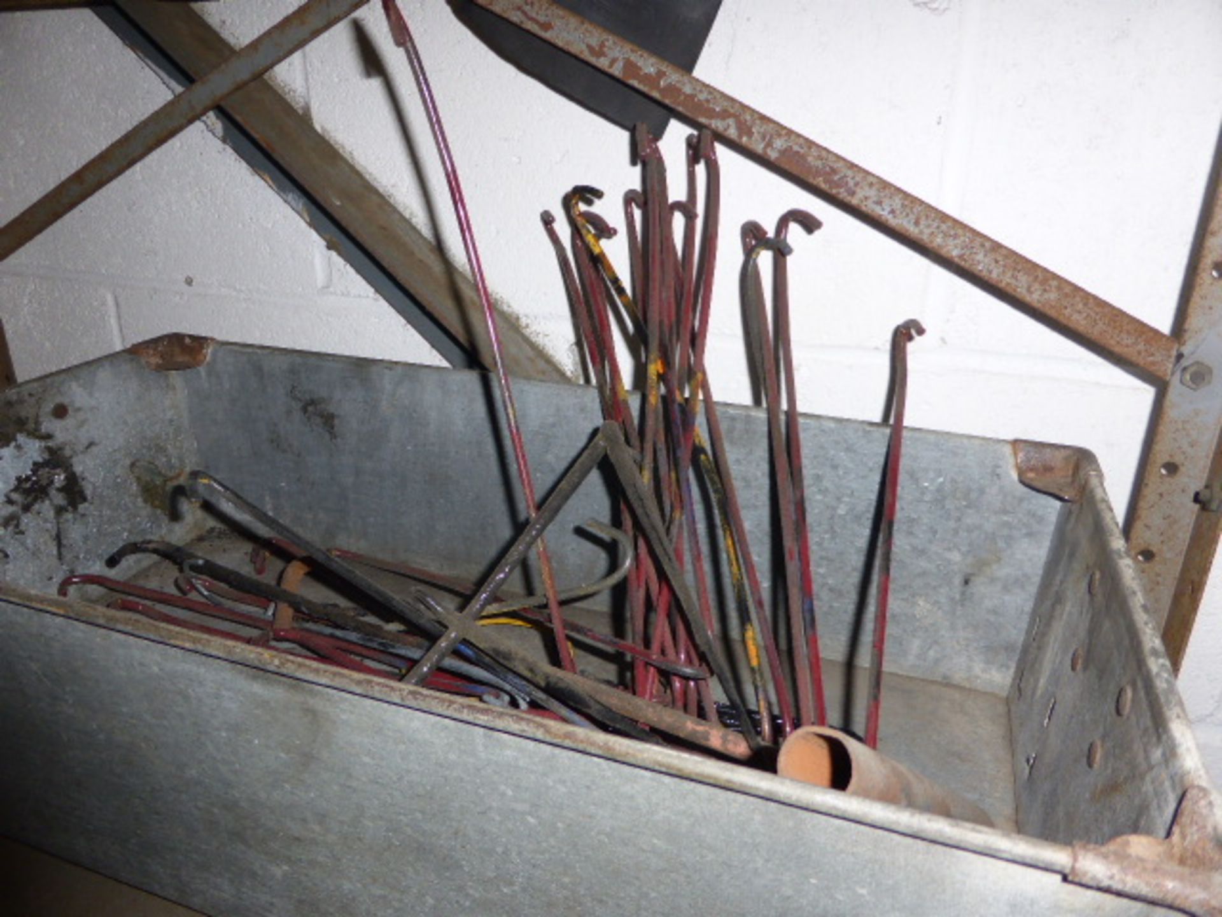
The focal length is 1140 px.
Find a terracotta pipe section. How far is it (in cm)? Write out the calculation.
Position in the image: (867, 773)
Opposite edges: (781, 746), (991, 819)
Apparent size = √((991 - 781)² + (819 - 746)²) = 222 px
Physical size ≈ 14.2 cm
Depth = focal length · physical size / apparent size = 1140 · 14.2 / 222 = 72.9 cm
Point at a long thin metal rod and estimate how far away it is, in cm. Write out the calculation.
Position in the image: (346, 574)
Opposite edges: (184, 489), (596, 713)
Apparent size = √((596 - 184)² + (713 - 489)²) = 469 px
Physical size ≈ 39.4 cm
Depth = focal length · physical size / apparent size = 1140 · 39.4 / 469 = 95.8 cm
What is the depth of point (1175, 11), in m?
0.942
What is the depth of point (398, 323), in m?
1.323
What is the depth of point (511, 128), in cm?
117.2
